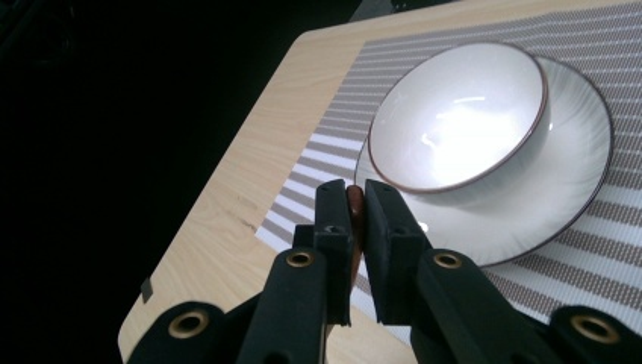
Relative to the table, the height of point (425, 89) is 62 millimetres.
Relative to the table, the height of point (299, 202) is 0 millimetres.
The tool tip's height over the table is 162 millimetres.
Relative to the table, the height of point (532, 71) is 71 millimetres.
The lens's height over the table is 243 millimetres.
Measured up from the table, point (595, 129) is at 23 millimetres.
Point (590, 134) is 19 millimetres above the table.
